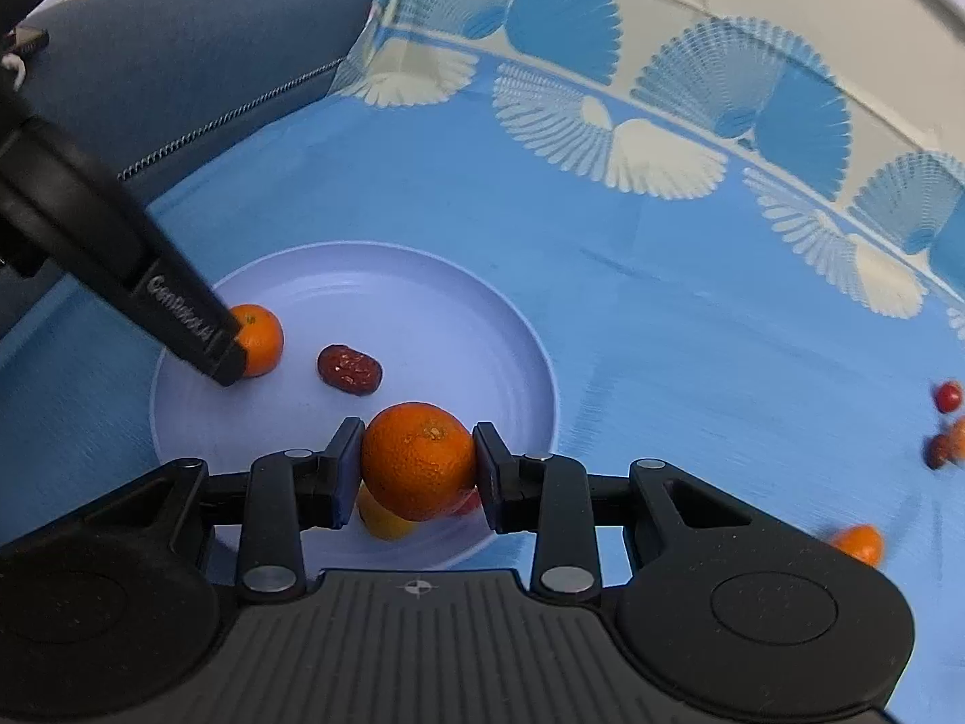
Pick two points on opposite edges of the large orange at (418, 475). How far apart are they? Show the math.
Physical size ≈ 3.3 cm
Endpoints: (418, 402), (418, 521)
Apparent size = 521 − 402 = 119 px
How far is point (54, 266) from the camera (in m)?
0.277
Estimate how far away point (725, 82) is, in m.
0.447
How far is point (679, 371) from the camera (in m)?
0.292
